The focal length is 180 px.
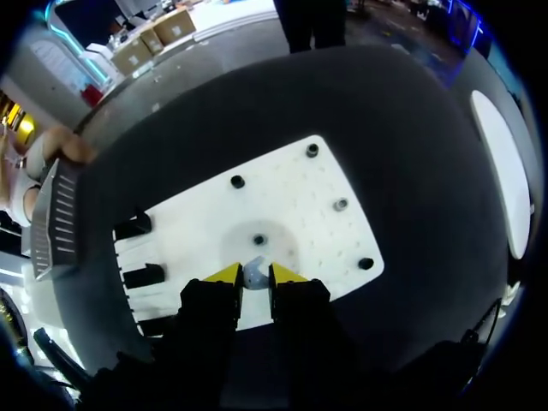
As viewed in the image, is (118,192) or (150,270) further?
(118,192)

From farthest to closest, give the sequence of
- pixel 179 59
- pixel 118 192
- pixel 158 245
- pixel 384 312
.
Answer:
pixel 179 59, pixel 118 192, pixel 158 245, pixel 384 312

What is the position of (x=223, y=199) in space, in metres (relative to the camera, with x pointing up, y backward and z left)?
(0.000, -0.176, 0.038)

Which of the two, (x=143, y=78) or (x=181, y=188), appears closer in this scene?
(x=181, y=188)

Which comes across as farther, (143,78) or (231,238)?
(143,78)

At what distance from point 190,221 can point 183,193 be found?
0.03m

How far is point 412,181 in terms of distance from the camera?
0.501 feet

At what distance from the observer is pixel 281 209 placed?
164mm

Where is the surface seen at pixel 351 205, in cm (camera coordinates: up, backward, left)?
(-0.5, -15.5, -8.2)

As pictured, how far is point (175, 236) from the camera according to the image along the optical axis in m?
0.17

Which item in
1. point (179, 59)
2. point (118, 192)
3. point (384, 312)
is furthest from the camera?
point (179, 59)

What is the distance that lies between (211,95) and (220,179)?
146mm

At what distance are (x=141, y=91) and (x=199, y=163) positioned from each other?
2344 mm

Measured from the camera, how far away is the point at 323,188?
0.16 m

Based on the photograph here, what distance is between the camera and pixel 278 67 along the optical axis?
228 millimetres

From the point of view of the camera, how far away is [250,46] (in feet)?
4.62

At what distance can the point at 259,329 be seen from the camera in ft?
0.46

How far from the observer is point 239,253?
0.16 metres

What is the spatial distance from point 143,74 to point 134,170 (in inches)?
110.13

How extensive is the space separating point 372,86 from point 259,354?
37.0cm

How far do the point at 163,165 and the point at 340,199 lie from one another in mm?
210

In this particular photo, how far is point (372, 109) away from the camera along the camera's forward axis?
18.4 cm

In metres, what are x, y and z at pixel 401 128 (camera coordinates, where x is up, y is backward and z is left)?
(0.091, -0.171, -0.178)
